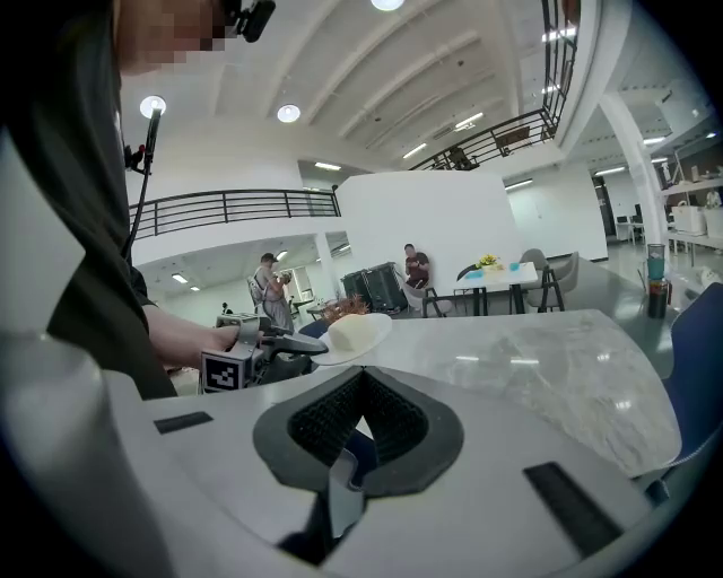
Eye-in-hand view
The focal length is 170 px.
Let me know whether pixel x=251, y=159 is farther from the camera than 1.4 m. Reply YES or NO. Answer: YES
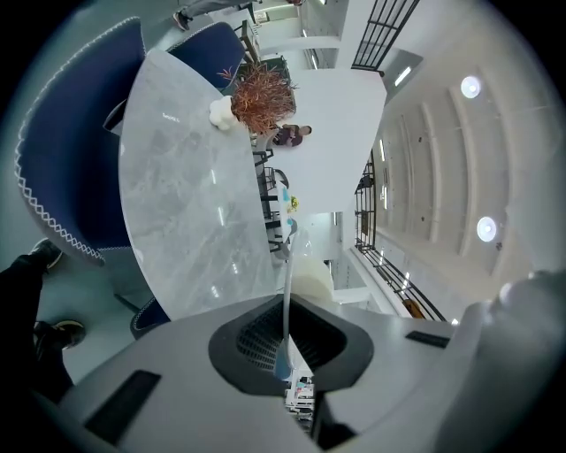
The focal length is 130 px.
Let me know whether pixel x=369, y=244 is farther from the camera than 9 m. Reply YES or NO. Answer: NO
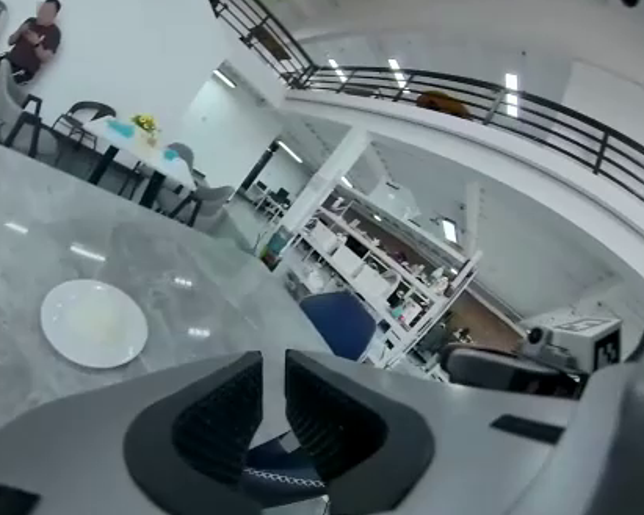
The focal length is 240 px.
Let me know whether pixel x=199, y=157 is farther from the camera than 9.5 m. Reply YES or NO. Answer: NO
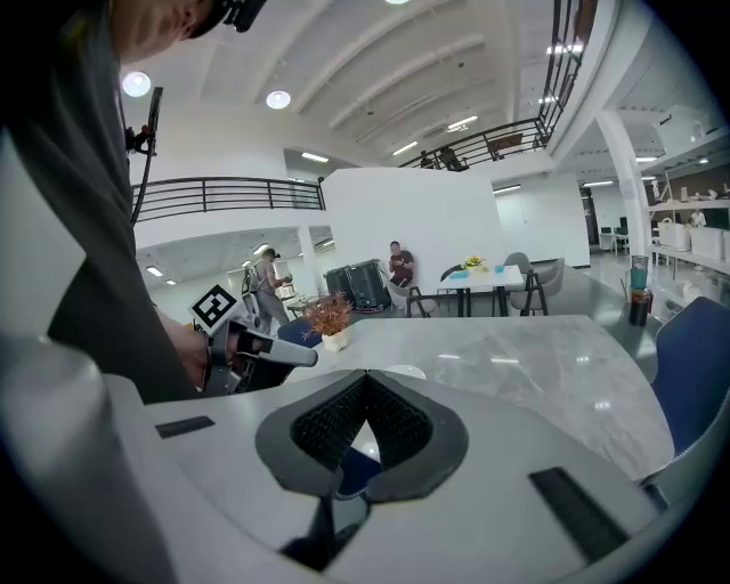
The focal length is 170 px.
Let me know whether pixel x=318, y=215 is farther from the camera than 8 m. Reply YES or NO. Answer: NO
